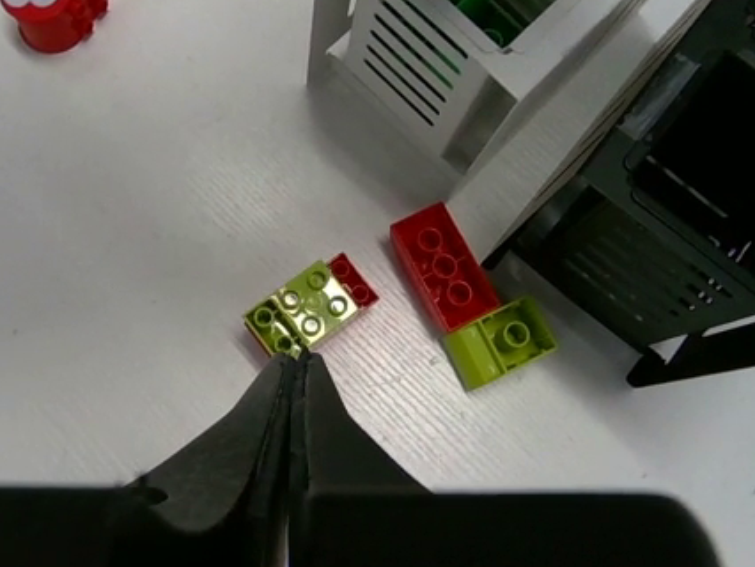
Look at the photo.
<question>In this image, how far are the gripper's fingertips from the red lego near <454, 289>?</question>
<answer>about 229mm</answer>
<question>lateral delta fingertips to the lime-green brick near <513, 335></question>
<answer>right by 104mm</answer>
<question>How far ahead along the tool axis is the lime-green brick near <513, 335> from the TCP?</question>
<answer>about 132mm</answer>
